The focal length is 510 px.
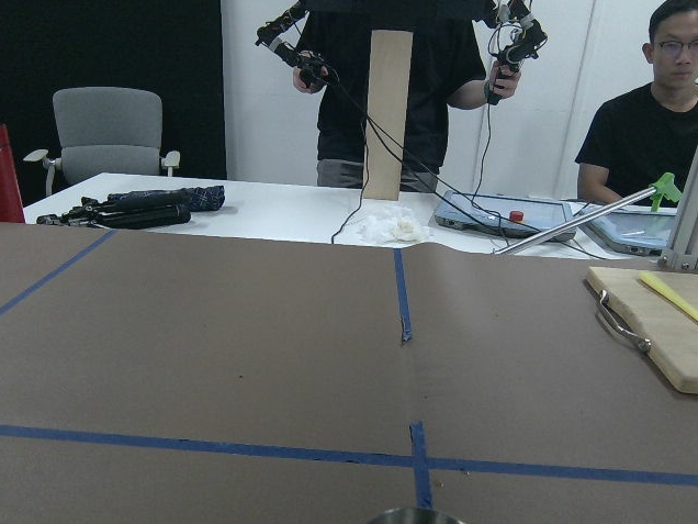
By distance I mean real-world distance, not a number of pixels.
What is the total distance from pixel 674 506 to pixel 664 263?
450mm

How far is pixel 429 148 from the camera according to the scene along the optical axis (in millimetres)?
1588

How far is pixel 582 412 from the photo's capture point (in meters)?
0.408

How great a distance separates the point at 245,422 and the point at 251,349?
0.098 meters

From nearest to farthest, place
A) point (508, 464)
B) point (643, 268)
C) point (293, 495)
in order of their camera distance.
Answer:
point (293, 495), point (508, 464), point (643, 268)

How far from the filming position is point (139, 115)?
88.83 inches

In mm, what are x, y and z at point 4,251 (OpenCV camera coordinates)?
(-434, -14, 642)

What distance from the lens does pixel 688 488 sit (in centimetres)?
33.9

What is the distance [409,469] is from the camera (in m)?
0.345

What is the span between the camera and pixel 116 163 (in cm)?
223.7

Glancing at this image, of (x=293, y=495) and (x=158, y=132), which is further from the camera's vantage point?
(x=158, y=132)

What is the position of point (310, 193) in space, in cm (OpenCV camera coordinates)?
(-10.0, -17.5, 131.5)

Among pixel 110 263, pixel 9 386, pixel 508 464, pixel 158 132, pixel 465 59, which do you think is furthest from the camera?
pixel 158 132

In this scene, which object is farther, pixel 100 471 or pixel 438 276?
pixel 438 276

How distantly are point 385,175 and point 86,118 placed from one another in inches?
62.60

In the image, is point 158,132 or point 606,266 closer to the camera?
point 606,266

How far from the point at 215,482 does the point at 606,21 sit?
2631mm

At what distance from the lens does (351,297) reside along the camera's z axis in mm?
572

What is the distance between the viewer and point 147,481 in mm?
324

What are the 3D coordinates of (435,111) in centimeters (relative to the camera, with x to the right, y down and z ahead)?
(26.7, -46.6, 158.4)

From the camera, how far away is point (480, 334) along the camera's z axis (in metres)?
0.512

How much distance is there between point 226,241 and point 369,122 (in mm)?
643

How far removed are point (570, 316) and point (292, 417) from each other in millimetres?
335
